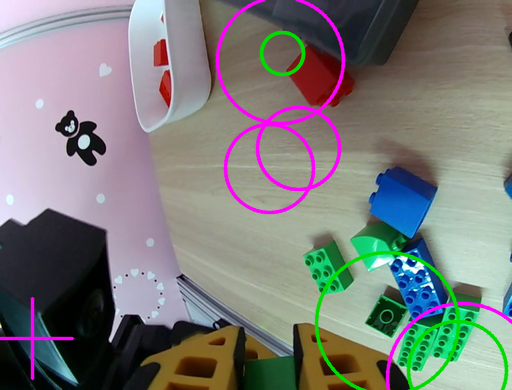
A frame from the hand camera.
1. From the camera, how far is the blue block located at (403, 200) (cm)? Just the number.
16.3
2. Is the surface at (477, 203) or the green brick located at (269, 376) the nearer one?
green brick located at (269, 376)
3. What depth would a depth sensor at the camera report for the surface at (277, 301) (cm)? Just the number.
36.5
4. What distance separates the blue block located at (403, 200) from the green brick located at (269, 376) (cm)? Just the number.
14.0
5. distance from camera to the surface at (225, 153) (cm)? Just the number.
35.0
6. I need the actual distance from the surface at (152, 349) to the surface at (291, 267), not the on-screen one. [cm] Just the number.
22.9
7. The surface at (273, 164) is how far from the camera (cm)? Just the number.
29.2
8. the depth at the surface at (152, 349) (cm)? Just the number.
10.8
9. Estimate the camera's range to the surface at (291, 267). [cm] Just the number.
31.9
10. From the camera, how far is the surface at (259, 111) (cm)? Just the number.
28.2
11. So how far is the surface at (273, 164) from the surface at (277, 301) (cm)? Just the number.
19.5
